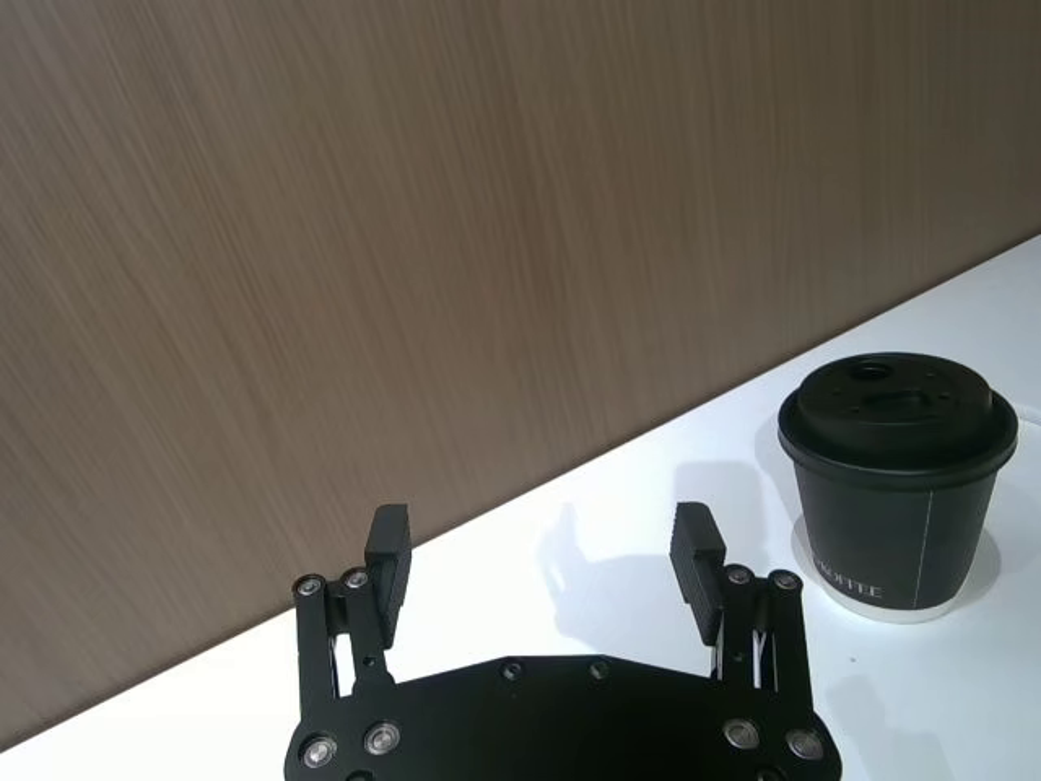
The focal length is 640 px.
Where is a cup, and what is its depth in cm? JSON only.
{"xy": [898, 440], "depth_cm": 24.5}
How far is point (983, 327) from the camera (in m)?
0.494
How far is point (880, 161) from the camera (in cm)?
50.8
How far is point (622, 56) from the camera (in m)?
0.390
